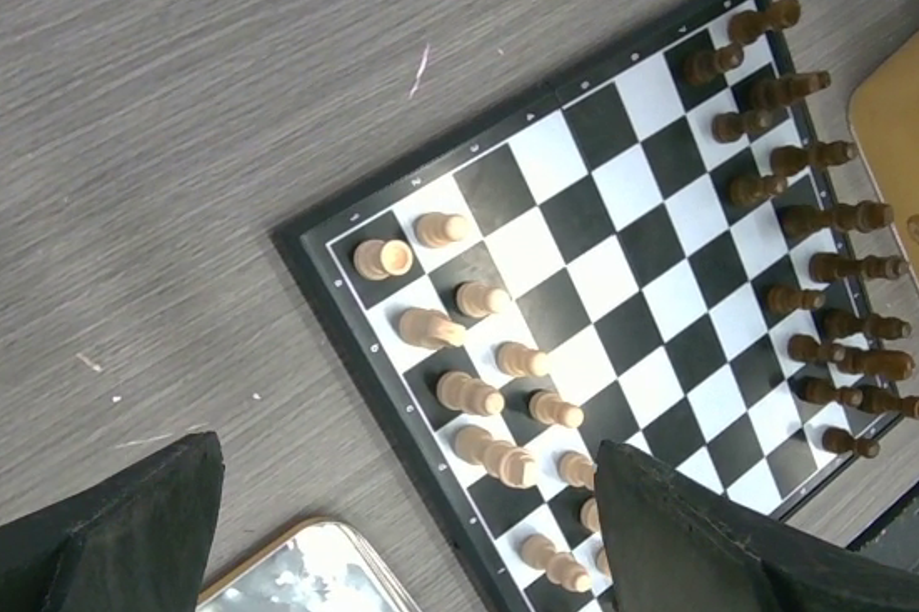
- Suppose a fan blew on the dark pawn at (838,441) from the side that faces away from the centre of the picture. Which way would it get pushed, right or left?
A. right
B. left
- B. left
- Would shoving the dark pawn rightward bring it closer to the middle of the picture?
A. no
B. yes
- A. no
